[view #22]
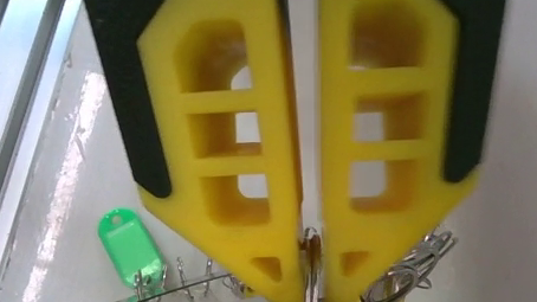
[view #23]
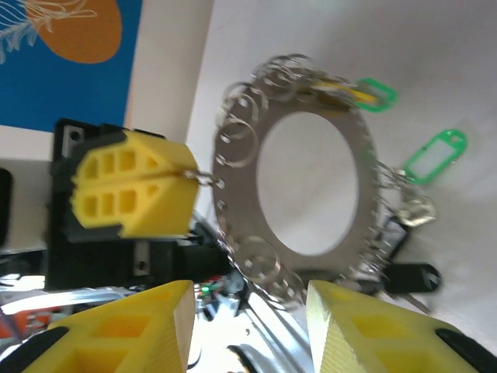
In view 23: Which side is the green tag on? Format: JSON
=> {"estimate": "right"}
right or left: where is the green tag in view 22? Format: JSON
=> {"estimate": "left"}
